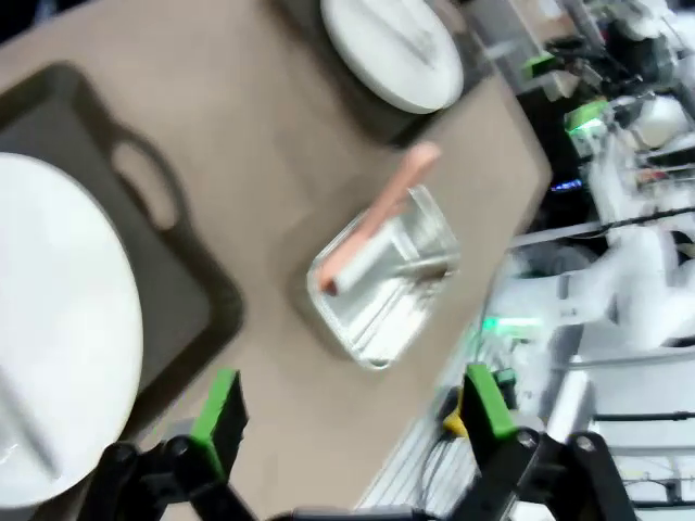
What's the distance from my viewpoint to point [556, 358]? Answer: About 1.054 m.
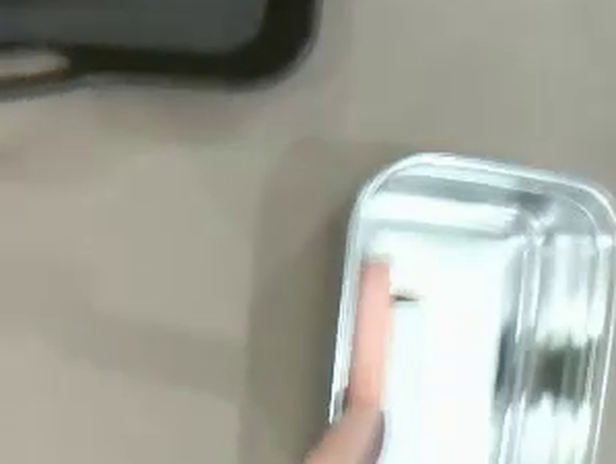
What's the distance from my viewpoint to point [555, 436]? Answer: About 0.339 m.
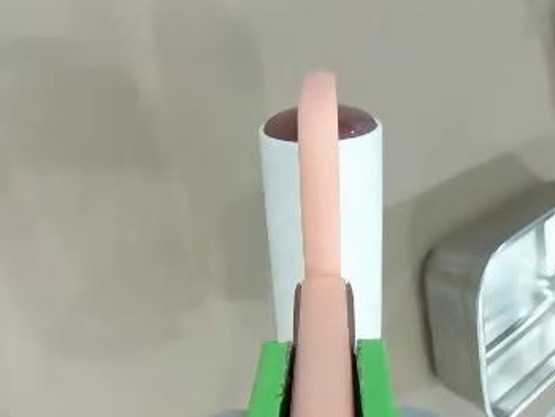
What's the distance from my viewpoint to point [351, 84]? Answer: About 0.312 m.
